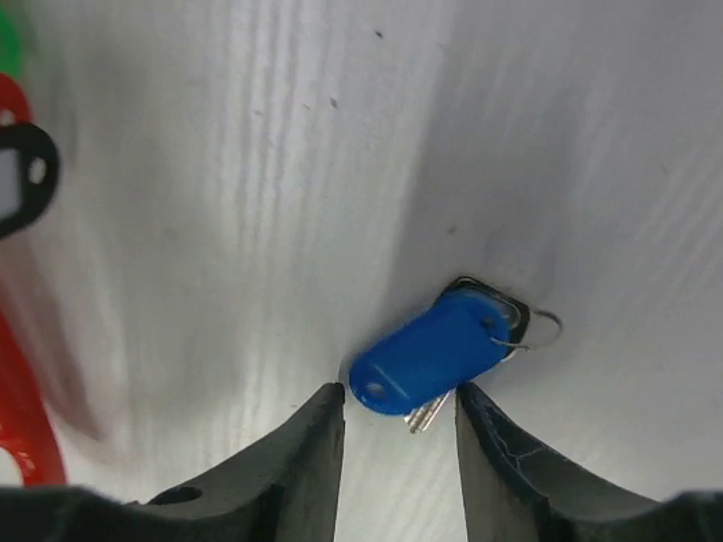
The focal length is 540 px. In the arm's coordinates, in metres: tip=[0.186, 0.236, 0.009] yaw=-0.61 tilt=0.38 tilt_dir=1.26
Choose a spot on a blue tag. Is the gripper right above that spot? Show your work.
Blue tag: pixel (444, 347)
Spot straight below the gripper: (400, 392)
Error right in the picture ≈ 0.012 m
Error up in the picture ≈ 0.019 m
Picture right, in the arm's axes = (cos(yaw), sin(yaw)) = (cos(-0.61), sin(-0.61)) = (0.820, -0.573)
Picture up, in the arm's axes = (-sin(yaw), cos(yaw)) = (0.573, 0.820)
Move = error right × picture right + error up × picture up = 0.012 × (0.820, -0.573) + 0.019 × (0.573, 0.820) = (0.021, 0.009) m
New position = tip + move = (0.186, 0.236) + (0.021, 0.009) = (0.207, 0.245) m
Length of the move = √(0.021² + 0.009²) = 0.023 m
Lined up (within 0.02 m)? 0.023 ≥ 0.02, so no
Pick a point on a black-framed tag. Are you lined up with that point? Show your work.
Black-framed tag: pixel (14, 165)
Spot straight below the gripper: (400, 392)
Error right in the picture ≈ -0.072 m
Error up in the picture ≈ 0.066 m
Picture right, in the arm's axes = (cos(yaw), sin(yaw)) = (cos(-0.61), sin(-0.61)) = (0.820, -0.573)
Picture up, in the arm's axes = (-sin(yaw), cos(yaw)) = (0.573, 0.820)
Move = error right × picture right + error up × picture up = -0.072 × (0.820, -0.573) + 0.066 × (0.573, 0.820) = (-0.021, 0.095) m
New position = tip + move = (0.186, 0.236) + (-0.021, 0.095) = (0.165, 0.331) m
Length of the move = √((-0.021)² + 0.095²) = 0.097 m
Lined up (within 0.02 m)? 0.097 ≥ 0.02, so no
